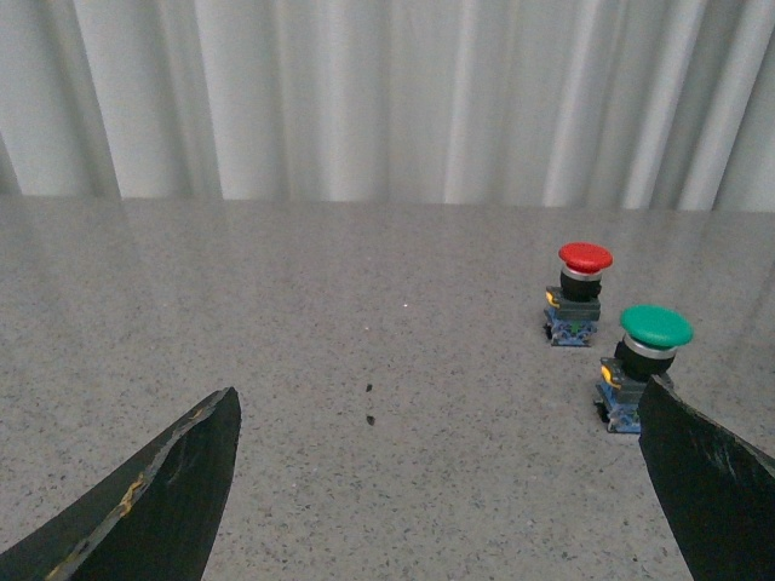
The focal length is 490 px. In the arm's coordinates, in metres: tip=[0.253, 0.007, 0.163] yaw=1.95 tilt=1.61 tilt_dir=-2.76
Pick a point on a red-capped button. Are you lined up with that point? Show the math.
Red-capped button: pixel (585, 257)
Where the gripper would land if lowered straight down: below the image
Error right in the image ~ 0.138 m
Error up in the image ~ 0.246 m
Image right, in the arm's axes = (cos(yaw), sin(yaw)) = (cos(1.95), sin(1.95)) = (-0.370, 0.929)
Image up, in the arm's axes = (-sin(yaw), cos(yaw)) = (-0.929, -0.370)
Move = error right * image right + error up * image up = 0.138 * (-0.370, 0.929) + 0.246 * (-0.929, -0.370) = (-0.280, 0.037) m
New position = tip + move = (0.253, 0.007) + (-0.280, 0.037) = (-0.027, 0.044) m
Length of the move = sqrt((-0.280)**2 + 0.037**2) = 0.282 m
Lined up (within 0.02 m)? 0.282 >= 0.02, so no
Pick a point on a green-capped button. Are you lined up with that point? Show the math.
Green-capped button: pixel (655, 326)
Where the gripper would land if lowered straight down: below the image
Error right in the image ~ 0.145 m
Error up in the image ~ 0.154 m
Image right, in the arm's axes = (cos(yaw), sin(yaw)) = (cos(1.95), sin(1.95)) = (-0.370, 0.929)
Image up, in the arm's axes = (-sin(yaw), cos(yaw)) = (-0.929, -0.370)
Move = error right * image right + error up * image up = 0.145 * (-0.370, 0.929) + 0.154 * (-0.929, -0.370) = (-0.197, 0.078) m
New position = tip + move = (0.253, 0.007) + (-0.197, 0.078) = (0.056, 0.085) m
Length of the move = sqrt((-0.197)**2 + 0.078**2) = 0.212 m
Lined up (within 0.02 m)? 0.212 >= 0.02, so no
